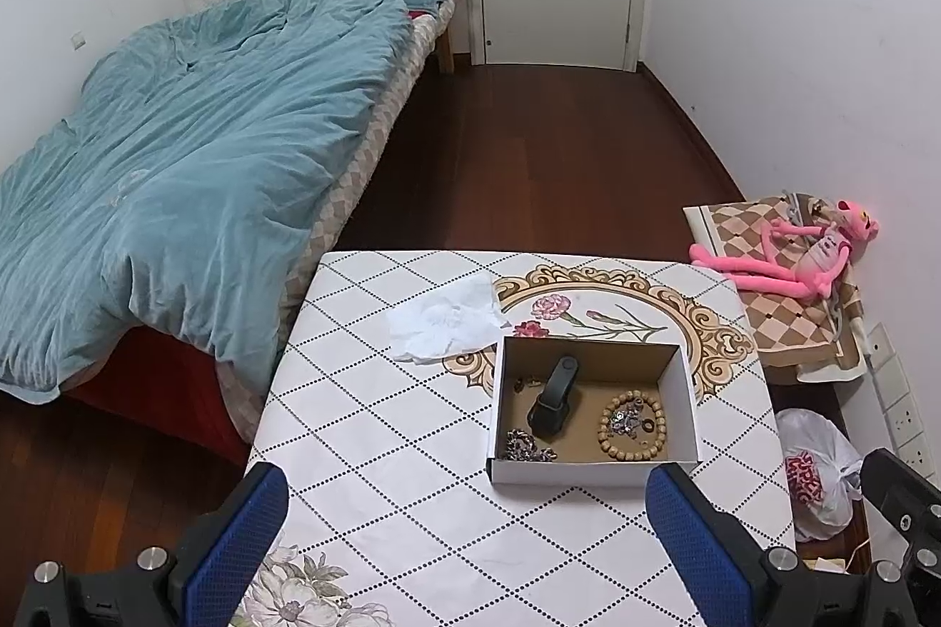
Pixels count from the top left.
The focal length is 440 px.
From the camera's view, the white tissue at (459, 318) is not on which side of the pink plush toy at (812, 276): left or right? right
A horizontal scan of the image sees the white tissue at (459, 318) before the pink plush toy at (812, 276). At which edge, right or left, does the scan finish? right
